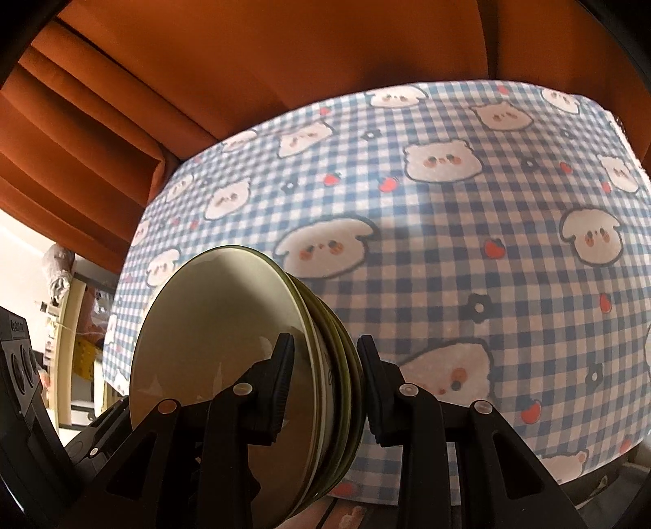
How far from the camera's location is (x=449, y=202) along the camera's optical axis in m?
0.24

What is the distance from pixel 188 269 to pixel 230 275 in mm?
24

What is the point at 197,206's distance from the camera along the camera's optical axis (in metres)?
0.43

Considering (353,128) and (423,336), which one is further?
(353,128)

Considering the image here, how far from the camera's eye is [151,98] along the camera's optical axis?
0.33 metres

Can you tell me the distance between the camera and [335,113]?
379mm

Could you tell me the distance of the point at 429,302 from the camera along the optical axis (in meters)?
0.22

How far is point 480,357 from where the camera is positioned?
0.18 meters

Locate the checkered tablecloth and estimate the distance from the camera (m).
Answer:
[467,252], 0.217 m

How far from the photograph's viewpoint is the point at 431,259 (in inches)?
9.05

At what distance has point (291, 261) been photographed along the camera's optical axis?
292 millimetres

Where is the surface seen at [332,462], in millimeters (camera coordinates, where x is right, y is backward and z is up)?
(3, -77, -70)

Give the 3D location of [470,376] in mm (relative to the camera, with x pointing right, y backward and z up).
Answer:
(127, -179, -84)

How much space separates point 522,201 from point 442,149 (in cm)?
12.4

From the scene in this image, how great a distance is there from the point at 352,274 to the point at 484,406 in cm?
20.1

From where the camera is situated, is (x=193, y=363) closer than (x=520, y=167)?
Yes

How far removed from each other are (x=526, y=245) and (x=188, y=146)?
68.9 centimetres

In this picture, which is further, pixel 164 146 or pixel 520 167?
pixel 164 146
